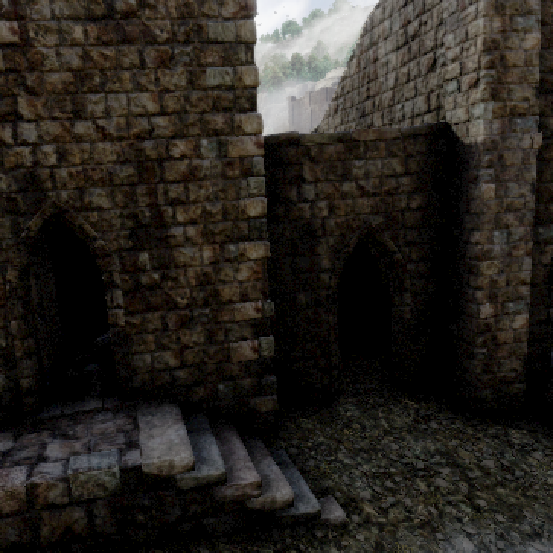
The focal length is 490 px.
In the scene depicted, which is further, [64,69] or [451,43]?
[451,43]

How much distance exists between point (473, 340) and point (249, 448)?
579cm

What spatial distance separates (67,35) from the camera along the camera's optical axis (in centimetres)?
825

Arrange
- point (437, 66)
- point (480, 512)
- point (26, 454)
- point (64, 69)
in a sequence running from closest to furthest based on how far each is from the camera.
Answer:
point (26, 454)
point (64, 69)
point (480, 512)
point (437, 66)

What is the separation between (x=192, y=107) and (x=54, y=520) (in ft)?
24.7

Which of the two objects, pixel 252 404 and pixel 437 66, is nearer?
pixel 252 404

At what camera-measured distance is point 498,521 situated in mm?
9223

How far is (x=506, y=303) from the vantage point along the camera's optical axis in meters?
11.8

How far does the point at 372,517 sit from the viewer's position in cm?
889

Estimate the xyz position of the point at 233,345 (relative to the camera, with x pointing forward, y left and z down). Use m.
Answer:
(10.04, 0.94, 1.42)

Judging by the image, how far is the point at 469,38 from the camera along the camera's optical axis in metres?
11.1

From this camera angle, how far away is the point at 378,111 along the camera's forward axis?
15572 millimetres

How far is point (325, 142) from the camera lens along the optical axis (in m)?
11.2

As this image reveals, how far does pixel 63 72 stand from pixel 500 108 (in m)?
8.85

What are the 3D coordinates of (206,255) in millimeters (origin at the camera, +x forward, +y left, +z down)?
(9633, 1450, -426)

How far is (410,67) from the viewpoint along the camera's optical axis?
13.7m

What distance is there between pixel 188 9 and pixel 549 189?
891 centimetres

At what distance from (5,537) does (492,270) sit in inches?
425

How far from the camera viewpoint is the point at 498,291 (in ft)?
38.5

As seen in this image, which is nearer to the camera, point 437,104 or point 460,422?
point 460,422

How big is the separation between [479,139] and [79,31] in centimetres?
836

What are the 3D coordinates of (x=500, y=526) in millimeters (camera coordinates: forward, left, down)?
(9125, -3820, 4373)

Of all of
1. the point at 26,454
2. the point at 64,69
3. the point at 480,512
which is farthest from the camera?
the point at 480,512
